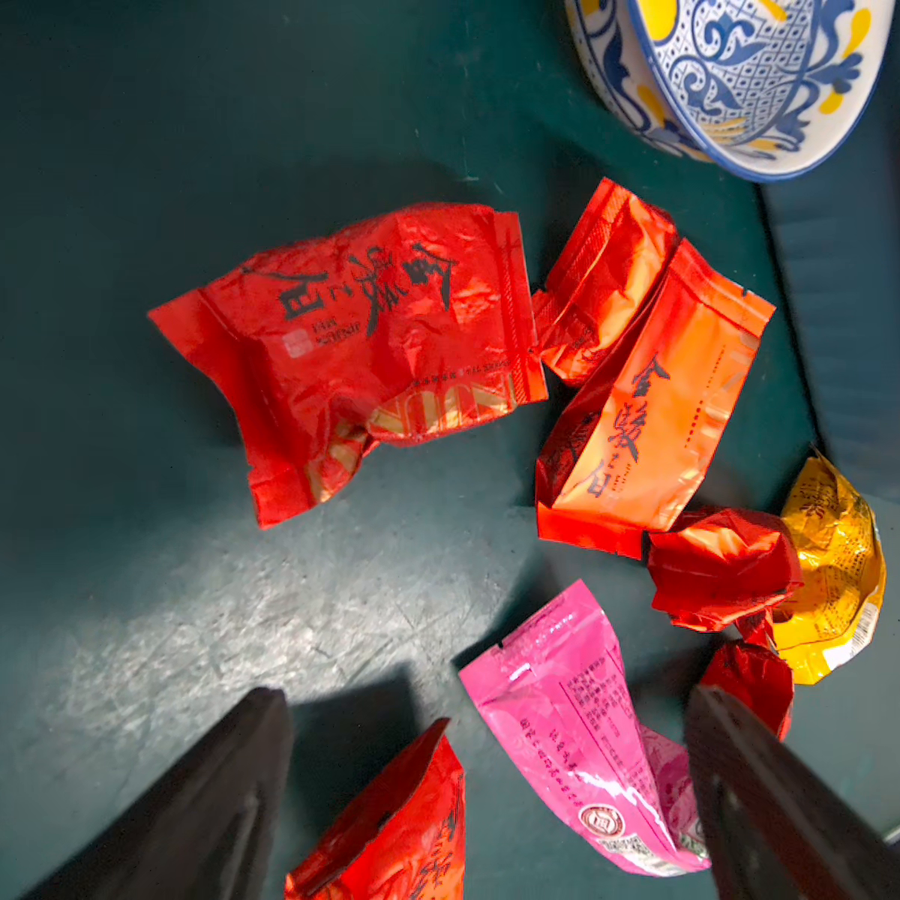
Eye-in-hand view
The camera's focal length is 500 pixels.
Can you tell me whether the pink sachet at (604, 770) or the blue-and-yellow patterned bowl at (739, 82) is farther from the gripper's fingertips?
blue-and-yellow patterned bowl
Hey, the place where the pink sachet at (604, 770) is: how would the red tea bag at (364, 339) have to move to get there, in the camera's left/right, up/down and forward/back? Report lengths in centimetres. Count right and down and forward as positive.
6.8, 12.7, 5.4
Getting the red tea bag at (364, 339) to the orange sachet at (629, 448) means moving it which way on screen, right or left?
right
